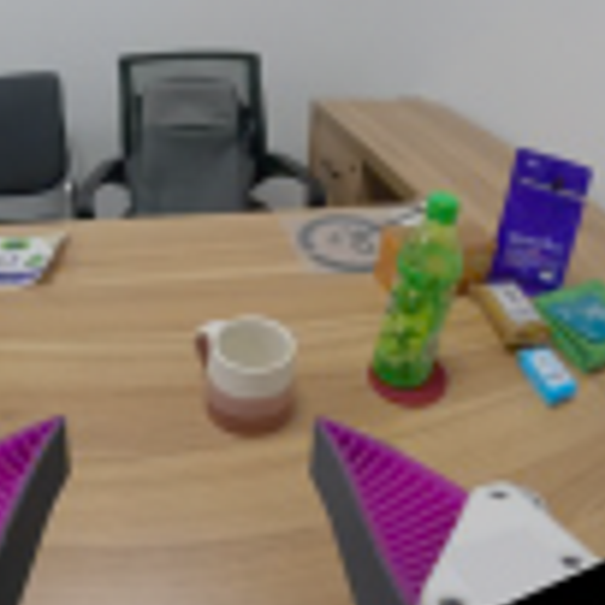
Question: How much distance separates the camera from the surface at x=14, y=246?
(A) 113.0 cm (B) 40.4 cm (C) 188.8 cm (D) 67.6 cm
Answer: (D)

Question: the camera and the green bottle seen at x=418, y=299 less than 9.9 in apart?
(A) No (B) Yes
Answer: (A)

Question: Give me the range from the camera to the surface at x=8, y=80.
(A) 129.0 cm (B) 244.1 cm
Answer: (A)

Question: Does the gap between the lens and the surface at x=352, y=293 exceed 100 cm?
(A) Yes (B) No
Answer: (B)

